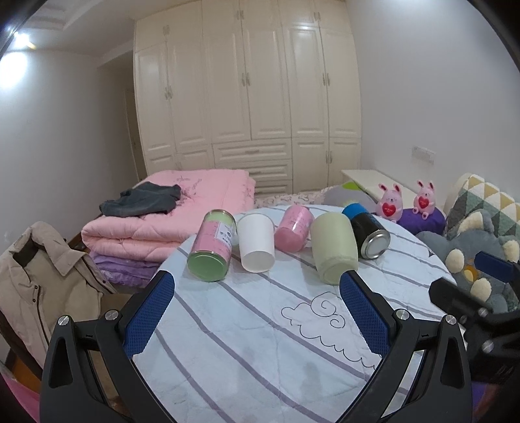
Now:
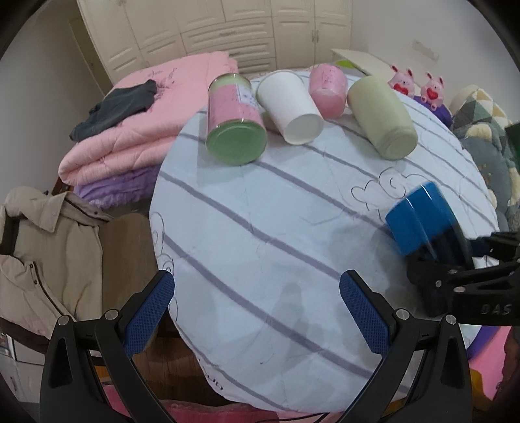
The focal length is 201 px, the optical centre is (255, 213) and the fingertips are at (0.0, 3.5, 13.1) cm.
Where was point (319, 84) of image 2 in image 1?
[285, 223]
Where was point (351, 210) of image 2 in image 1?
[275, 323]
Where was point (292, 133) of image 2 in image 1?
[248, 264]
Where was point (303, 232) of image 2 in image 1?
[233, 332]
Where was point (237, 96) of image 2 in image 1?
[215, 233]
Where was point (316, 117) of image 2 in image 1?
[266, 254]
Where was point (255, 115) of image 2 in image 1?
[222, 250]
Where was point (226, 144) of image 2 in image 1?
[200, 265]
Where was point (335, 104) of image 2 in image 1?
[293, 241]
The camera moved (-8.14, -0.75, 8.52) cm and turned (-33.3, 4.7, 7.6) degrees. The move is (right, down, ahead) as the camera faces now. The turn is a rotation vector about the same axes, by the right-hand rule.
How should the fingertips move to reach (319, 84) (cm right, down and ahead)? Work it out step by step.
Same point in image 1: (285, 223)
Lens distortion: too large to triangulate
Depth ≈ 22.2 cm
Right of the camera ≈ 8.7 cm
Down from the camera ≈ -17.6 cm
From the fingertips = (right, down, depth) - fingertips = (8.7, -17.6, 22.2) - (0.0, 3.5, 13.1) = (8.7, -21.1, 9.1) cm
If I closed now, would that point be between the fingertips? no
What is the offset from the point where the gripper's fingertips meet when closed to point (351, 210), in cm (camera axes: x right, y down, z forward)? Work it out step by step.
Same point in image 1: (275, 323)
Lens distortion: large, but it mostly cancels out here
Without the rotation = (275, 323) rotated by (33.3, -4.7, -7.6) degrees = (262, 195)
Disparity in x = 262 - 351 = -89 px
Pixels from centre = 262 - 255 = 7 px
Depth = (focal length · move right - pixels from centre · move ahead) / disparity = (201 · (-8.14) - 7 · 8.52) / (-89) = (-1636.14 - 59.64) / (-89) = -1695.78 / (-89) = 19.1 cm
Right of the camera ≈ 9.9 cm
Down from the camera ≈ -0.4 cm
From the fingertips = (right, down, depth) - fingertips = (9.9, -0.4, 19.1) - (0.0, 3.5, 13.1) = (9.9, -3.9, 6.0) cm
If I closed now, would that point be between the fingertips? no
